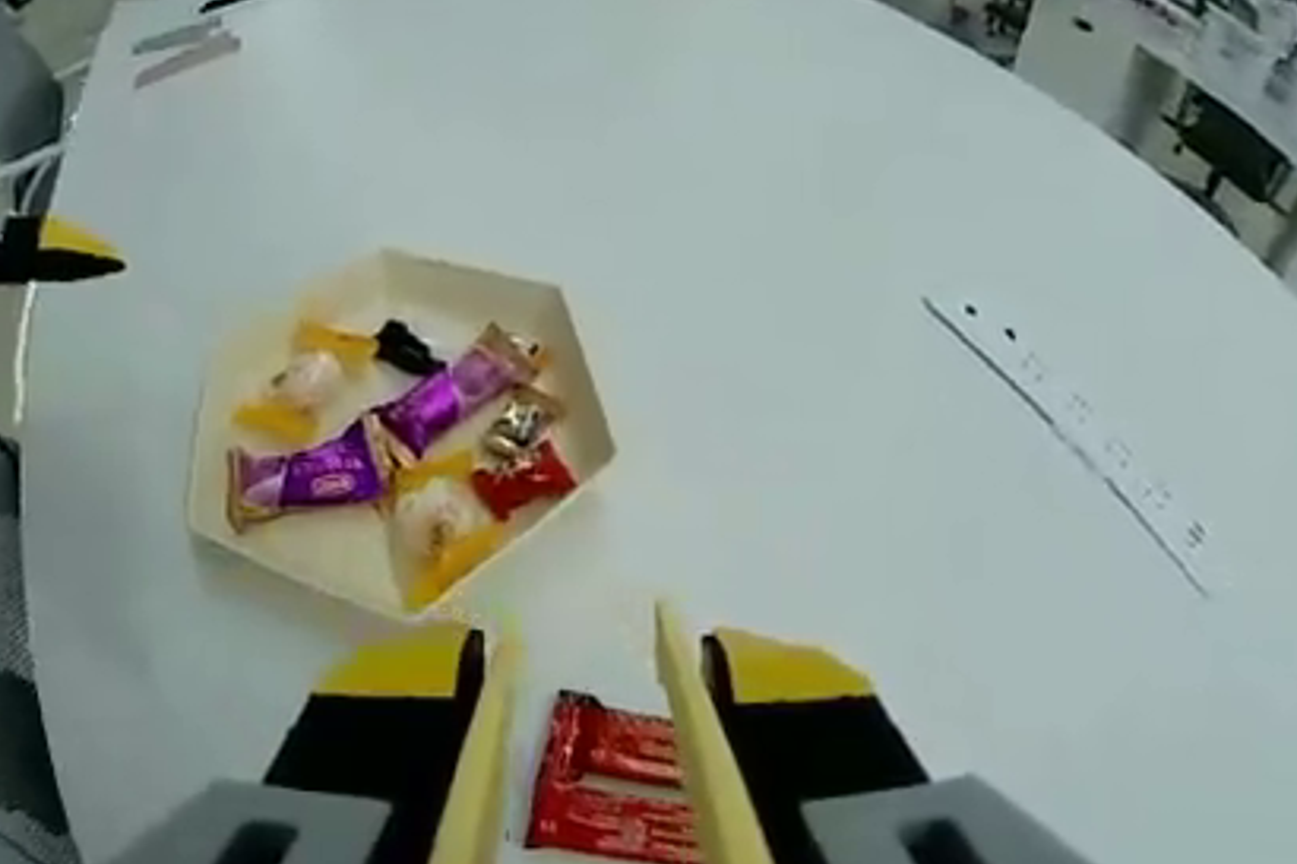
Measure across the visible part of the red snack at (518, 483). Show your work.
Actual size ≈ 4.0 cm
Edges: (482, 499), (563, 465)
Size in pixels = √((563 − 482)² + (499 − 465)²) = 88 px
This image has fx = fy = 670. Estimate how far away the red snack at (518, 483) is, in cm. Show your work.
Depth = focal length × actual size / size in pixels = 670 × 4.0 / 88 = 30.5 cm
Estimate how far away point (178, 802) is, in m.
0.185
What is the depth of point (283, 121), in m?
0.552
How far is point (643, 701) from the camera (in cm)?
24.3
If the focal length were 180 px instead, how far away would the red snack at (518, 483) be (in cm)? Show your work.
Depth = focal length × actual size / size in pixels = 180 × 4.0 / 88 = 8.2 cm
